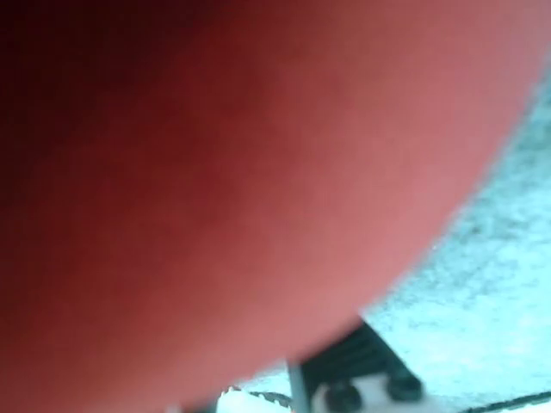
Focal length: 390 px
how far away is the point at <516, 307> from the point at <391, 380>
Give it in centimeters. Format: JSON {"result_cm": 10.2}
How far away does the point at <391, 380> sit from the point where this was shot, in centimeters? Format: JSON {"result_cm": 7.8}
How far does the point at <478, 245> sit from the point at <509, 289>, in centimeters? Format: JSON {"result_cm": 3.3}
Please determine whether the point at <478, 245> is closer to the camera than the point at <529, 177>. Format: JSON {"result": false}
please estimate depth for the point at <464, 312>
Give it in centimeters. Format: JSON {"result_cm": 15.9}
What's the camera depth reading for the point at <509, 289>, in centimeters? Format: JSON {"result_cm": 14.2}
the depth at the point at <480, 243>, in centimeters? Format: JSON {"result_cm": 12.2}
Is the point at <516, 307> nearer than 9.8 centimeters to the camera or not? Format: JSON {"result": false}
